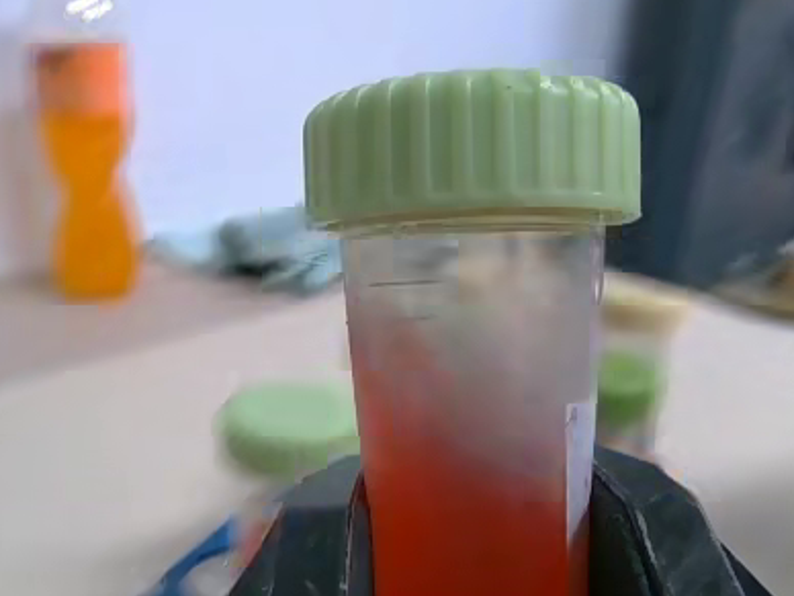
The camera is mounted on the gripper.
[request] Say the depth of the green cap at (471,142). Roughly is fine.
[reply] About 7 centimeters
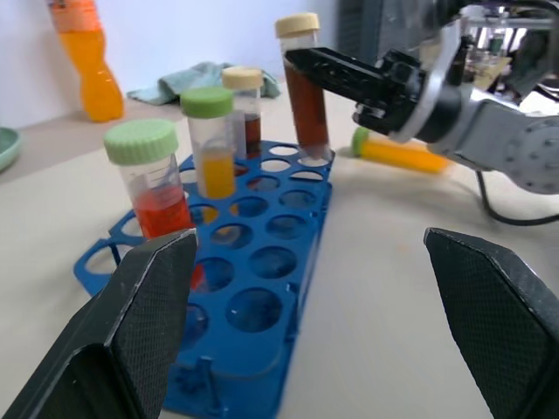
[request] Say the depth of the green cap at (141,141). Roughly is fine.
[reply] About 16 centimeters
